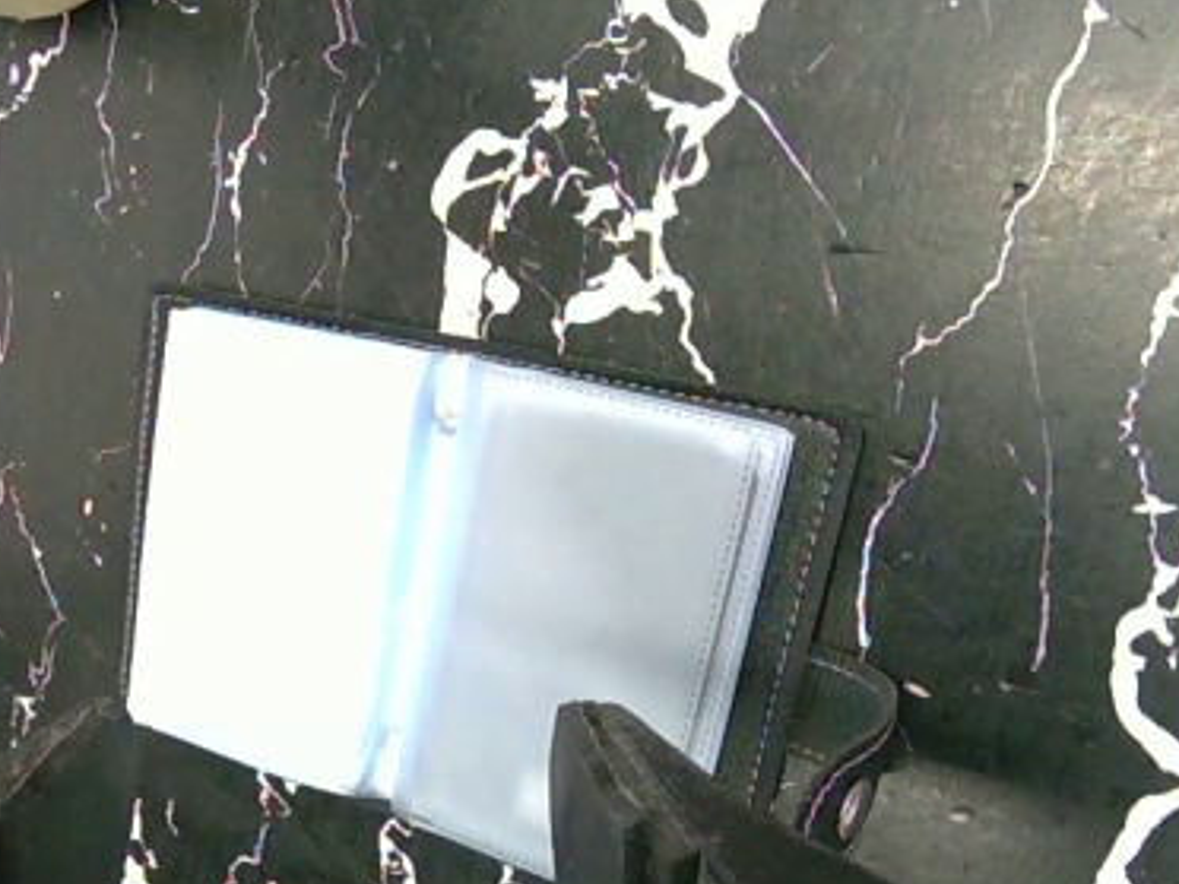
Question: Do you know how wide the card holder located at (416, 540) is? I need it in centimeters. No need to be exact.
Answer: 10 cm

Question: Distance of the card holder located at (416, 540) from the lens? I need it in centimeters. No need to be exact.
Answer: 26 cm

